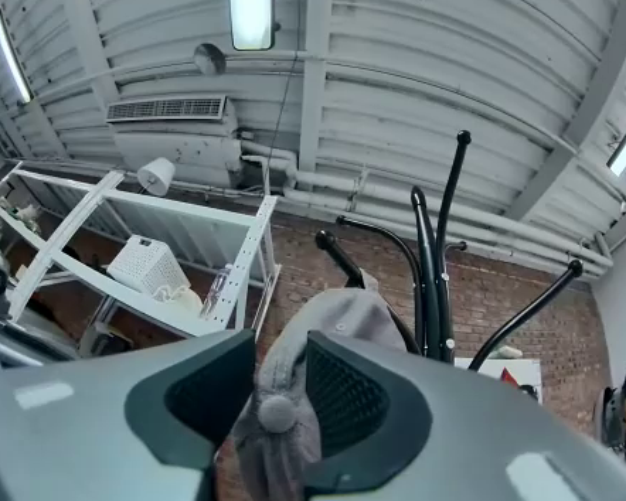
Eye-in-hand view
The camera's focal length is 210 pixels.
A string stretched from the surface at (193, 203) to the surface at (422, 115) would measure 1.9m.
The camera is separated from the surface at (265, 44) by 0.7m.
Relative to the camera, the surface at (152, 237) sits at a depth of 1.1m.
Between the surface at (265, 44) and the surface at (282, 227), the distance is 1.2m.
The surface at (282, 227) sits 1.6m from the camera.
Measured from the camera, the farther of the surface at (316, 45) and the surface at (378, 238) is the surface at (378, 238).
